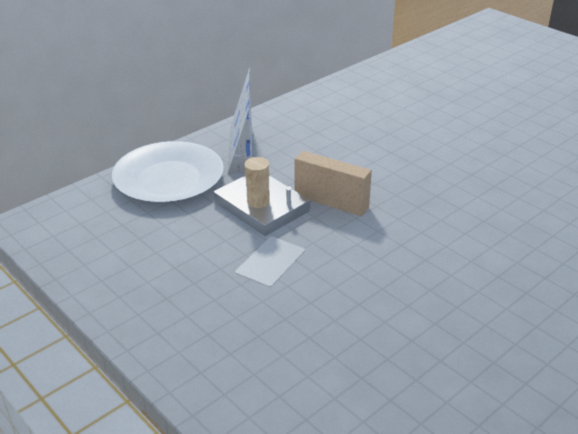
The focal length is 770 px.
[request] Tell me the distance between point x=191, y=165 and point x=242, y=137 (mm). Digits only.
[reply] 101
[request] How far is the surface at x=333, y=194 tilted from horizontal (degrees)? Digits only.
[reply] 90
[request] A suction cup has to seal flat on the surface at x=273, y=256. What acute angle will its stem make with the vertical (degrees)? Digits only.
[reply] 0
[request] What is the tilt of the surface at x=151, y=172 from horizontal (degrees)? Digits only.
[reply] 0
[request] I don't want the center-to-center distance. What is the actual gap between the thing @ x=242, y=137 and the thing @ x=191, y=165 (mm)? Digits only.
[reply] 11
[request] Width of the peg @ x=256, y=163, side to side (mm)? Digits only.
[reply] 32
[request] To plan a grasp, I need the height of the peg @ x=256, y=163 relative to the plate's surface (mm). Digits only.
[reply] 61
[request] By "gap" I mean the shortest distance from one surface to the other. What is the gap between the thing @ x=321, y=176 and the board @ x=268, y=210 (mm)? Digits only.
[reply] 10
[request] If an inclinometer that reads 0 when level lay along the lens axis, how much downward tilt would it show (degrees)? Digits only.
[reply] 36
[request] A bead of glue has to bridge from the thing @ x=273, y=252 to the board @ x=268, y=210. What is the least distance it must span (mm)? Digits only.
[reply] 6
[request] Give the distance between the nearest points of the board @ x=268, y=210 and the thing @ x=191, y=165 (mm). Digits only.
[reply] 13
